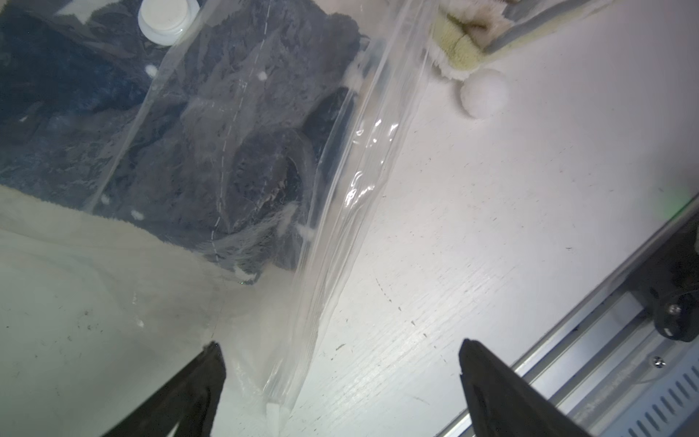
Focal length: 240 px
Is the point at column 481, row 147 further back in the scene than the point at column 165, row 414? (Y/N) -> Y.
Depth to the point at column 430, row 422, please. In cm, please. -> 24.0 cm.
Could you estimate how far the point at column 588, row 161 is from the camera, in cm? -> 27.1 cm.
